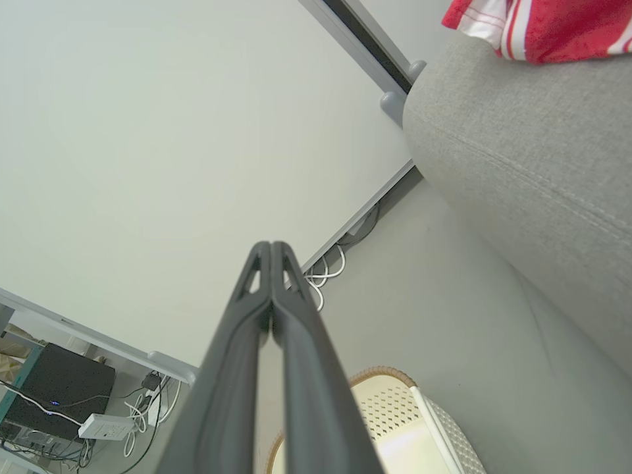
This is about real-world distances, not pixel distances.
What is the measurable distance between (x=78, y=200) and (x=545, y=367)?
35.49 inches

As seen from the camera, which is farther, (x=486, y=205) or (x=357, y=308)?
(x=357, y=308)

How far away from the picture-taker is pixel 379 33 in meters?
0.638

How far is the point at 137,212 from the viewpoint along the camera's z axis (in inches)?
27.64

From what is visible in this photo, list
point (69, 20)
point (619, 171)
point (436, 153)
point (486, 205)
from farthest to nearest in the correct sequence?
1. point (69, 20)
2. point (436, 153)
3. point (486, 205)
4. point (619, 171)

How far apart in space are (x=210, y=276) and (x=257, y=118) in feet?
1.406

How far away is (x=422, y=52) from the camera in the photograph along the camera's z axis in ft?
2.220

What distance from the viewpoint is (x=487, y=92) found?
0.972ft

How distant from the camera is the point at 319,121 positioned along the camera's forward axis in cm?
69.6

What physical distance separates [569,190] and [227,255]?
0.719 metres

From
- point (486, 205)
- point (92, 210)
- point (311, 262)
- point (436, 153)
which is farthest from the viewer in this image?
point (311, 262)

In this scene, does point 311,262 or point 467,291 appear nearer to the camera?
point 467,291

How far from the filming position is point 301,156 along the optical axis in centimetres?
72.6

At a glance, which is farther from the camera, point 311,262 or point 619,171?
point 311,262

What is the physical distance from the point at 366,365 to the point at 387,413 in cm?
15.9

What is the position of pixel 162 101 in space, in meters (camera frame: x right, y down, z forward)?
(-0.303, -0.269, 0.601)

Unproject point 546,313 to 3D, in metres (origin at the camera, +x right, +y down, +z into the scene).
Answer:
(0.333, 0.112, 0.502)

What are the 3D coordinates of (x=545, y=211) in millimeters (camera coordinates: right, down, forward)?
(154, -17, 234)

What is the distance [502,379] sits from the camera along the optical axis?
49.5 cm

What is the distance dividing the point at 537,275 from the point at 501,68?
18.2 cm

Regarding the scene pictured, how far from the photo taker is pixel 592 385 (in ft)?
1.383

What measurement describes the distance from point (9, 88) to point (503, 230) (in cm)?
82.1

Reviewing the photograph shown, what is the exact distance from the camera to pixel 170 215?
0.723m
